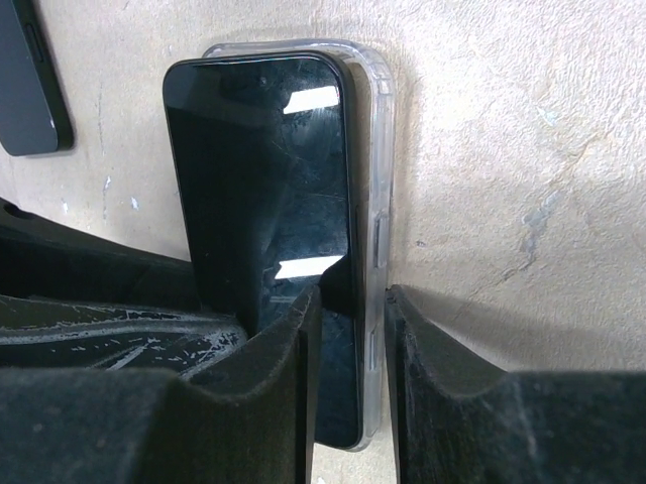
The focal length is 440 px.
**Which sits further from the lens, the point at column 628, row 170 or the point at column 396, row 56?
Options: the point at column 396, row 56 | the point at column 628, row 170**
the point at column 396, row 56

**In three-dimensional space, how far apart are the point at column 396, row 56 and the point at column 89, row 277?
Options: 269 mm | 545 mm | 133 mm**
133 mm

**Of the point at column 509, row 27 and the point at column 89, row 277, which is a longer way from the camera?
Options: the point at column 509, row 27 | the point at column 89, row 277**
the point at column 89, row 277

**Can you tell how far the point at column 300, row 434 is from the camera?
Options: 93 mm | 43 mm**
93 mm

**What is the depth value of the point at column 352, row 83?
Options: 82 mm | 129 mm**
129 mm

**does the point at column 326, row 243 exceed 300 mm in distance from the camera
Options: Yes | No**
No

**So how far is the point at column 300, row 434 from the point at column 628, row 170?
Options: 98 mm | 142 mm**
98 mm

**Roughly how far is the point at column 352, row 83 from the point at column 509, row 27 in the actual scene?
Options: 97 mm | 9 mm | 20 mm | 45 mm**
45 mm

